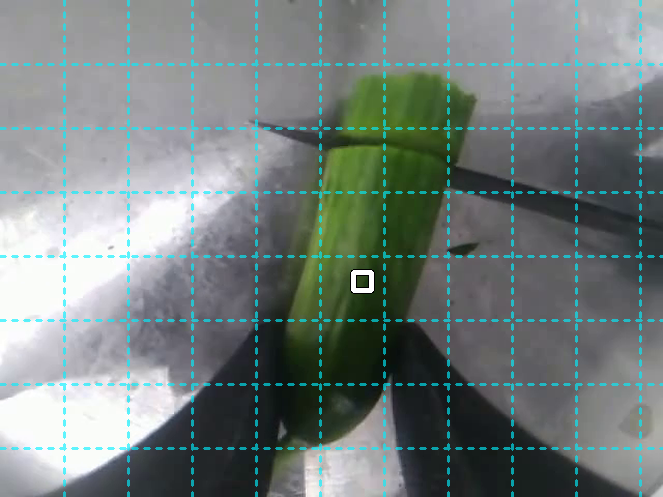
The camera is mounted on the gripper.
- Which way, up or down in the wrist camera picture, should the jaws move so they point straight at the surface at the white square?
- up
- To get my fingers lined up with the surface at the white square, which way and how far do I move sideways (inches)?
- right: 0.2 in
